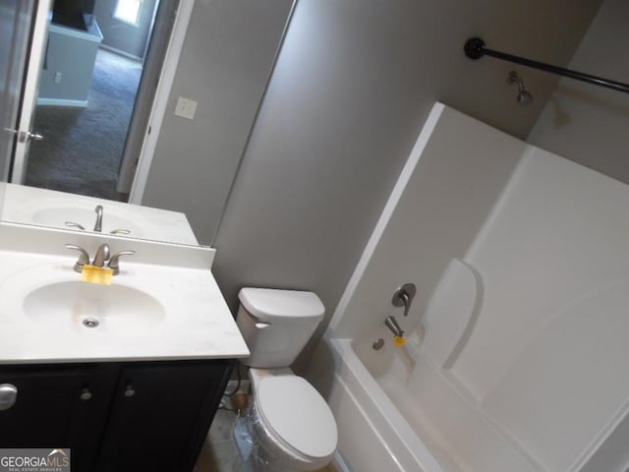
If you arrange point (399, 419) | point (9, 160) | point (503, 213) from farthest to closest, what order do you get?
point (503, 213) → point (399, 419) → point (9, 160)

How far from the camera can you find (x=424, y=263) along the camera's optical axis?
2166 mm

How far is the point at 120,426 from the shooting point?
4.01 ft

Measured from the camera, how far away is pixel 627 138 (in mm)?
1848

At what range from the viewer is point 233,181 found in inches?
61.9

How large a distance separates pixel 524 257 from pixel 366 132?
111 cm

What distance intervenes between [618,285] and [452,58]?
1.22 meters

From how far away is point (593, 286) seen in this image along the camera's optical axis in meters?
1.82

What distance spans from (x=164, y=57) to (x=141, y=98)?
0.52ft

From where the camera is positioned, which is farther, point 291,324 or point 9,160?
point 291,324

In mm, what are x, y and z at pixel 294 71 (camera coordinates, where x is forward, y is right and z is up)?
(1479, -74, 607)

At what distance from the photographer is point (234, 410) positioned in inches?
78.9

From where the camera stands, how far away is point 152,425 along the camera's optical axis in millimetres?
1283

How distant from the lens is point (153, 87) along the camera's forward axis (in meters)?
1.36

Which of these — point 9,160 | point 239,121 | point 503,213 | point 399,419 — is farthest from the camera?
point 503,213

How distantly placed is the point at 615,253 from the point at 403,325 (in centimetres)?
109

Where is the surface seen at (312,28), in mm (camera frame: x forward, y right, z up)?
(1435, -9, 743)

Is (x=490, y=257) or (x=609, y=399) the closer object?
(x=609, y=399)

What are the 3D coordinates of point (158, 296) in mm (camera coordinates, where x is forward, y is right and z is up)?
(1375, -534, -207)

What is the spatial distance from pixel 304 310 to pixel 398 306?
26.9 inches

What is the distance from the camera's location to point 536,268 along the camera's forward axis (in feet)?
6.72

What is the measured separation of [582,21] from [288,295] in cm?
199

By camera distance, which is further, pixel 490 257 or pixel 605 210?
pixel 490 257
